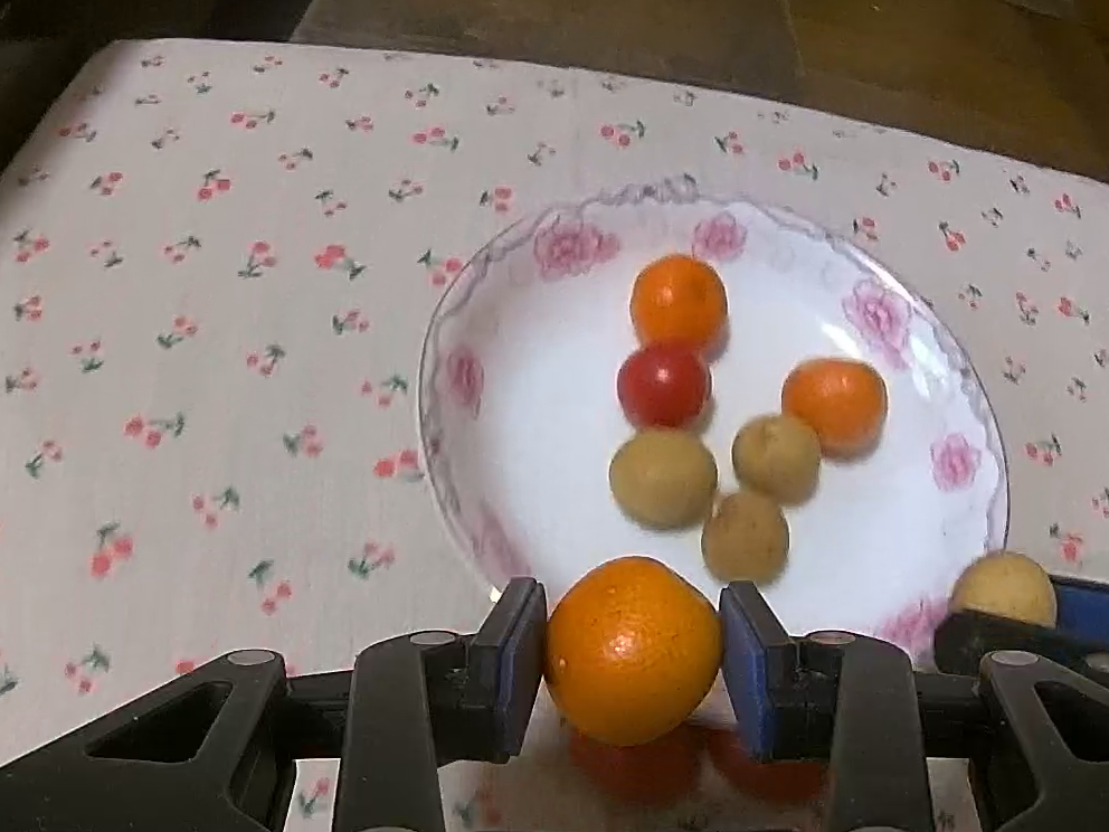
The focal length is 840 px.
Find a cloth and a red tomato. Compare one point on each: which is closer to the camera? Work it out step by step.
Cloth: at (134, 447), depth ≈ 22.2 cm
Red tomato: at (662, 383), depth ≈ 25.0 cm
Compare the depths: 22.2 < 25.0
Answer: cloth
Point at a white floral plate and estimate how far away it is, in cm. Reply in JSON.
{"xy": [519, 417], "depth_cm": 25.1}
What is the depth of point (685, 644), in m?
0.139
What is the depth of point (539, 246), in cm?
26.7
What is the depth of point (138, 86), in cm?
30.9
